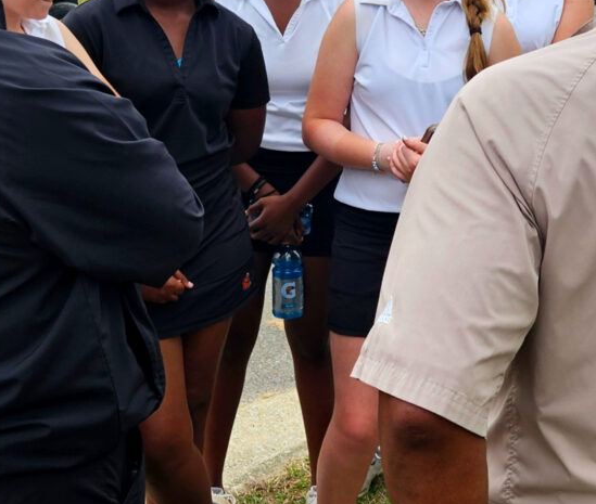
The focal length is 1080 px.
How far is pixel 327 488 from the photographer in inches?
126

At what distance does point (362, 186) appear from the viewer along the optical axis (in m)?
3.15

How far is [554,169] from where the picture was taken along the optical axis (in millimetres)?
1397

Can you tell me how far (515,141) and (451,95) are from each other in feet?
5.52

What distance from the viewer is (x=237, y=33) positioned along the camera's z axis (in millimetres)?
3111

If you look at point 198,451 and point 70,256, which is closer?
point 70,256

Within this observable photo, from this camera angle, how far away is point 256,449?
4.12 m

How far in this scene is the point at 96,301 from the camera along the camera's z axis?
77.3 inches

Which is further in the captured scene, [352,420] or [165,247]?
[352,420]

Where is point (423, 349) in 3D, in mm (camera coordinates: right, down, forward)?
(165, 128, 1427)

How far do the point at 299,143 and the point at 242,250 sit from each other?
0.49 metres

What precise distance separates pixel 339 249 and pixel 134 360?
124cm

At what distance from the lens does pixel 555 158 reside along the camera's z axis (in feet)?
4.58

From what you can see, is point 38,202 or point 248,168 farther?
point 248,168

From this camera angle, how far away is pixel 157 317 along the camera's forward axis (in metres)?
2.92

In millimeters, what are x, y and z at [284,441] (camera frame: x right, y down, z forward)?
(-50, 724, 4174)

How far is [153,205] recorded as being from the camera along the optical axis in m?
1.97

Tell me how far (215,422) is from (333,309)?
664 mm

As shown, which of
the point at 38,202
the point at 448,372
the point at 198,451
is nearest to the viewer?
the point at 448,372

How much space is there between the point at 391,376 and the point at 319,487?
1.85 meters

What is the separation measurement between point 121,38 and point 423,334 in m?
1.79

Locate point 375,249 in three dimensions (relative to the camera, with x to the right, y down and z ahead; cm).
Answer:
(22, -1, 314)

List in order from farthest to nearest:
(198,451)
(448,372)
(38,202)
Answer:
(198,451), (38,202), (448,372)
